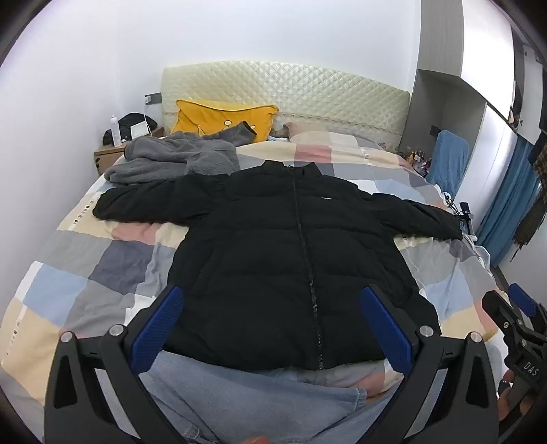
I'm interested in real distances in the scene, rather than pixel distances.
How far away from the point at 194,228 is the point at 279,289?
0.979ft

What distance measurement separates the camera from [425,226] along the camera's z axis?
22.49 inches

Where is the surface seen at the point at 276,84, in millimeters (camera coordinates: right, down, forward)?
(29, -890, 1126)

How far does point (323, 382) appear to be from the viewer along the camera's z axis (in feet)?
0.91

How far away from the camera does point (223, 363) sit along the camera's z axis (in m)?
0.27

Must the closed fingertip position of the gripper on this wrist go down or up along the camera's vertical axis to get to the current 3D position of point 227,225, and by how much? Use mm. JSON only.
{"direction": "up", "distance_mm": 33}

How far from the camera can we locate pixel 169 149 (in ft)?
2.62

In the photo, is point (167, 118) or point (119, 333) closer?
point (119, 333)

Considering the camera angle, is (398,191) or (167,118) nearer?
(398,191)

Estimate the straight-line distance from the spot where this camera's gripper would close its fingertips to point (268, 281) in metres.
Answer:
0.25

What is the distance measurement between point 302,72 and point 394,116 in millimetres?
730

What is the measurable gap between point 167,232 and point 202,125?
2.871 feet

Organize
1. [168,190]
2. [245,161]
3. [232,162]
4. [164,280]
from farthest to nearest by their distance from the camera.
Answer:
[245,161] → [232,162] → [168,190] → [164,280]

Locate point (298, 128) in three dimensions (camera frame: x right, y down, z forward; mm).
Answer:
(162, -585, 1187)

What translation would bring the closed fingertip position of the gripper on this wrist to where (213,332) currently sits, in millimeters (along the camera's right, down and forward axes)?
(-92, 136, 163)

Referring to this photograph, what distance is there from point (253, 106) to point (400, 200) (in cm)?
100.0

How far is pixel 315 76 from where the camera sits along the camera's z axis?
1.08m

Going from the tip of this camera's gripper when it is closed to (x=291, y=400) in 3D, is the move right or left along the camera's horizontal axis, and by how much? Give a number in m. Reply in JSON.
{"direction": "right", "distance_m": 0.031}

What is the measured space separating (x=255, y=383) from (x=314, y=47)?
1.63 metres

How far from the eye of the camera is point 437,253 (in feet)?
1.73

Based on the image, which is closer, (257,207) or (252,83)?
(257,207)

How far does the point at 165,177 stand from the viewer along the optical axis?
2.383 feet

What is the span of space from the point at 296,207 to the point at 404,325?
1.758 ft

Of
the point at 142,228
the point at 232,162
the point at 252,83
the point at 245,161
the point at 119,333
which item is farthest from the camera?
the point at 252,83

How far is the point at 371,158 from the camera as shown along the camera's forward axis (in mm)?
1011

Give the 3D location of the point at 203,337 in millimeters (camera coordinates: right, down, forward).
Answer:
(-109, 180, 286)

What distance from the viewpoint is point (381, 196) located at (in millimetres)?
670
